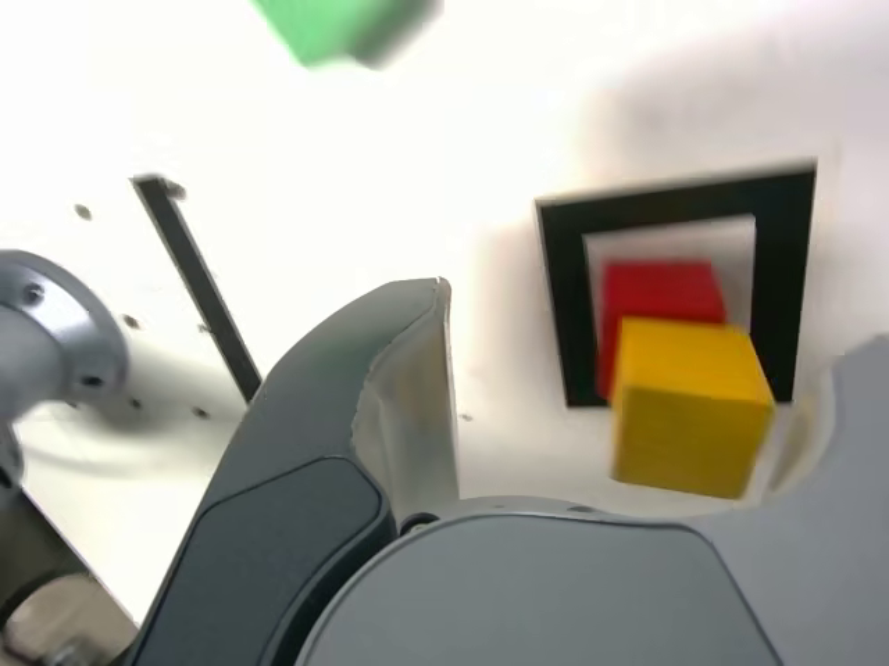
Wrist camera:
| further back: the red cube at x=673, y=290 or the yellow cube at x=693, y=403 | red cube |
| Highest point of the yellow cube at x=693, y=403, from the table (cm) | 8.0 |
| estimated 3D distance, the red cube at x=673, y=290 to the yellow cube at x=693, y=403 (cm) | 5.5 |
